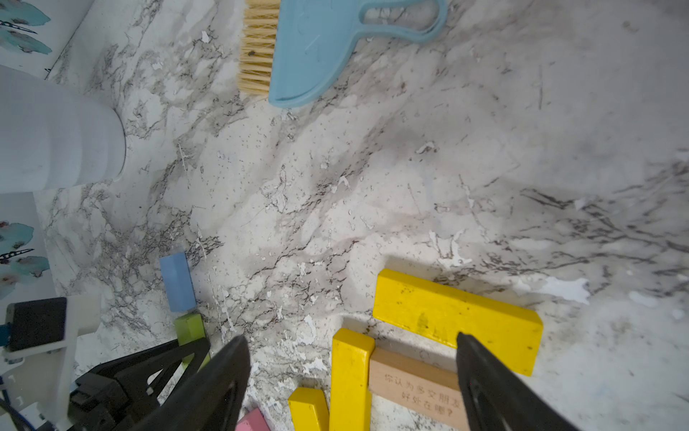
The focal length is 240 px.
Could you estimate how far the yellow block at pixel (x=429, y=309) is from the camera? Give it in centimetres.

14.9 centimetres.

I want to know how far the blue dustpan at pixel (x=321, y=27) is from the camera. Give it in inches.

It's 6.7 inches away.

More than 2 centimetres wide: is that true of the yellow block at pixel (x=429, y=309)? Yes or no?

Yes

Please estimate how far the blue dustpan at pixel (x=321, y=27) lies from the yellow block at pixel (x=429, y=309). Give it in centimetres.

Close to 19.2 centimetres.

